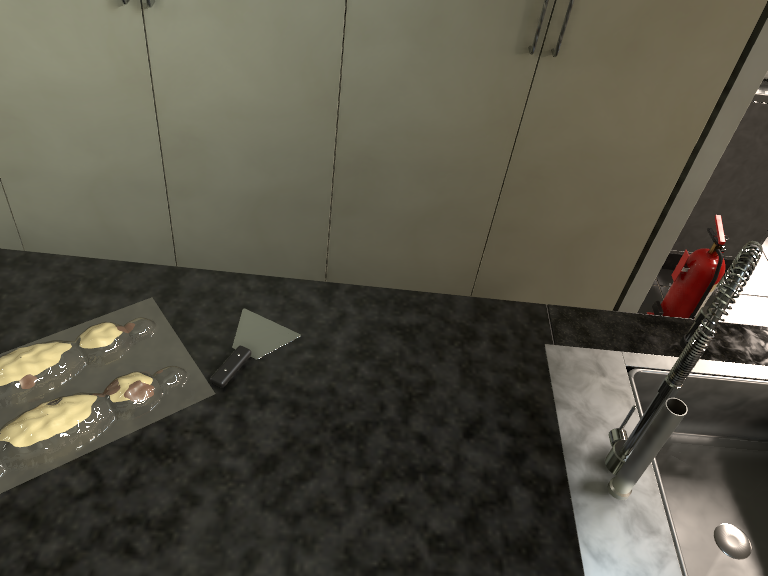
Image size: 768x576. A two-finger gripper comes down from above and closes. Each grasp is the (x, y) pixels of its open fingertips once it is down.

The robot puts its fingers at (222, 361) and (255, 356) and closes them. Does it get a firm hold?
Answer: Yes

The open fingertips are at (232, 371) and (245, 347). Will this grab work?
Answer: No

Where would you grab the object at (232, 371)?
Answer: [[218, 359], [246, 375]]

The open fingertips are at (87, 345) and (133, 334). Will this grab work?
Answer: No

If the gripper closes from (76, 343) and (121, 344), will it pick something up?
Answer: Yes

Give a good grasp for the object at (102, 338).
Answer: [[77, 340], [124, 340]]

